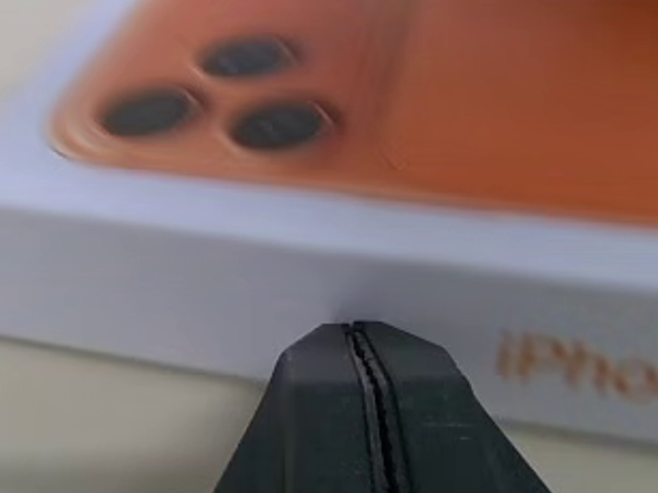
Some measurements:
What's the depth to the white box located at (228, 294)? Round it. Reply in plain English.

Depth: 11 centimetres.

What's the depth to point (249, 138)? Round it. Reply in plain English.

Depth: 11 centimetres.

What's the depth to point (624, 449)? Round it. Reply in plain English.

Depth: 11 centimetres.

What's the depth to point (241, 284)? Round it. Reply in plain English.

Depth: 10 centimetres.

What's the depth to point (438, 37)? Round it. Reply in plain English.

Depth: 13 centimetres.

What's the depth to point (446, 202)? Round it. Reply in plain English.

Depth: 10 centimetres.

